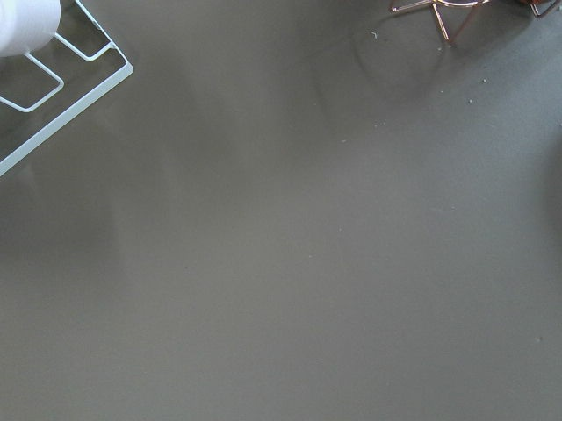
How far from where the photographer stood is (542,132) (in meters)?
0.365

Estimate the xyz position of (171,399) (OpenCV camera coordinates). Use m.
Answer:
(-0.091, 0.156, 0.340)

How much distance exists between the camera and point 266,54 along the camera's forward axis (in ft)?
1.235

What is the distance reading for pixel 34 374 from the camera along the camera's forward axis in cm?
34.4

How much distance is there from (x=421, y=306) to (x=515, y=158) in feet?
0.514

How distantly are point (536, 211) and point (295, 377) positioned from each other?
0.253m

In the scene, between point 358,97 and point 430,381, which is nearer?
point 430,381

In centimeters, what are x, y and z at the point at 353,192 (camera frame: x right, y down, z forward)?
(6.3, -1.8, 36.0)

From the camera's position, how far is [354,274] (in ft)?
1.152

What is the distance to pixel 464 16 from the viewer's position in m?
0.380

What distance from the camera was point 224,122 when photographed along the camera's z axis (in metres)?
0.369

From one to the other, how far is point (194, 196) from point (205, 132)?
59mm

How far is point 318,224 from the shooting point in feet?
1.170

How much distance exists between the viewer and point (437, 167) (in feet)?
1.187

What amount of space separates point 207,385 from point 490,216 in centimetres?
28.2

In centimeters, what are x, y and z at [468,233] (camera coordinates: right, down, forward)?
(16.2, 1.8, 35.5)

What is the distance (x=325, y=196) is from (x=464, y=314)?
0.155 meters

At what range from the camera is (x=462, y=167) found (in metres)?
0.362

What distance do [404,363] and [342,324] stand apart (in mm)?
61
